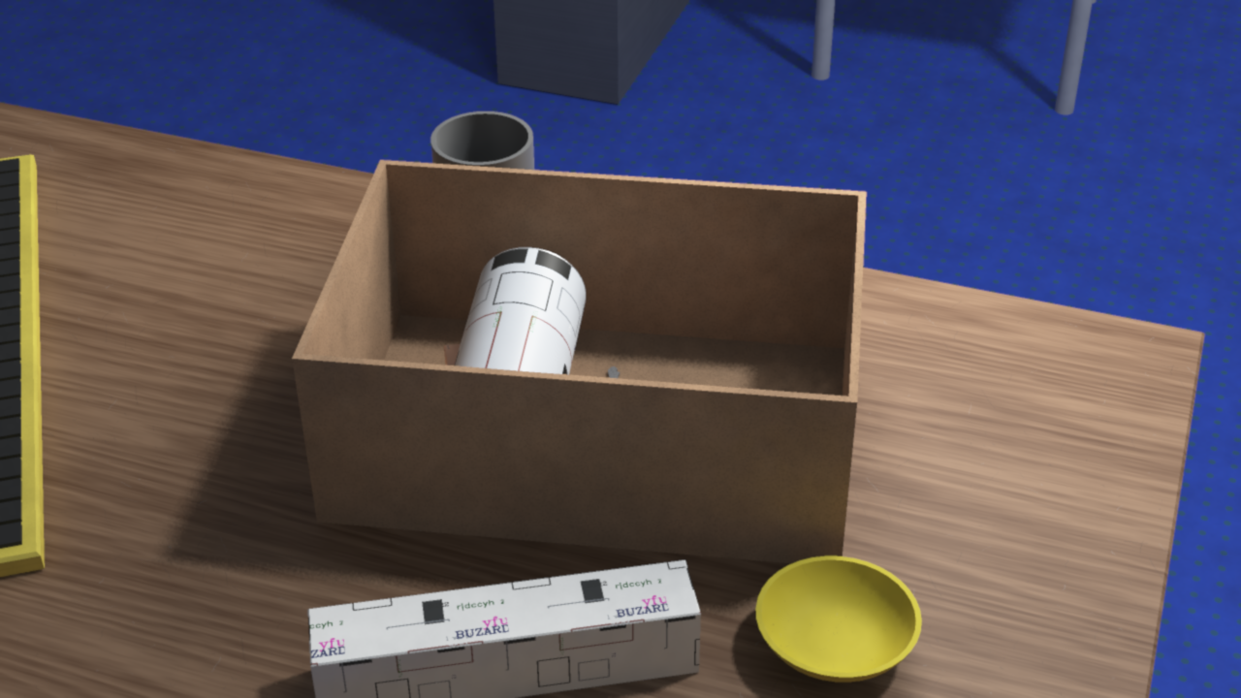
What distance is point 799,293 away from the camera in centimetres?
112.3

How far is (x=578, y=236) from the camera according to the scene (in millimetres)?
1118

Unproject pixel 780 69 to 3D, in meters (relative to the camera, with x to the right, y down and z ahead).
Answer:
(0.255, -0.445, 2.838)

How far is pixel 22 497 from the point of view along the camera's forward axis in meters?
1.023

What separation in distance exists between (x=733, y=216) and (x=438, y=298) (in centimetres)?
20.6

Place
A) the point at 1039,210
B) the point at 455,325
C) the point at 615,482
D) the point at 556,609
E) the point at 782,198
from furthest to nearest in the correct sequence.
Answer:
1. the point at 1039,210
2. the point at 455,325
3. the point at 782,198
4. the point at 615,482
5. the point at 556,609

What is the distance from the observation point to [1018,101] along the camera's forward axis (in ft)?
9.037

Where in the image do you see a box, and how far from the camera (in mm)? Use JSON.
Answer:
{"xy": [511, 637], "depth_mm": 894}

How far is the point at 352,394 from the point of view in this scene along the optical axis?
0.962 meters

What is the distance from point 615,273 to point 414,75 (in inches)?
69.78

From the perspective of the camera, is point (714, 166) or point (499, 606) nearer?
point (499, 606)

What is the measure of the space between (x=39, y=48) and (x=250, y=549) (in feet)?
6.970

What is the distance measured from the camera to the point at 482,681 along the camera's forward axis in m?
0.908

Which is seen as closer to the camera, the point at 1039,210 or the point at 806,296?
the point at 806,296

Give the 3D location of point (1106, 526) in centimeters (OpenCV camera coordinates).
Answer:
(27.8, 10.2, 101.8)

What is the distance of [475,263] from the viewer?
1.141 m

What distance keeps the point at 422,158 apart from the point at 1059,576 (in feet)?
5.840

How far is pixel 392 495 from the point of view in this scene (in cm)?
100.5
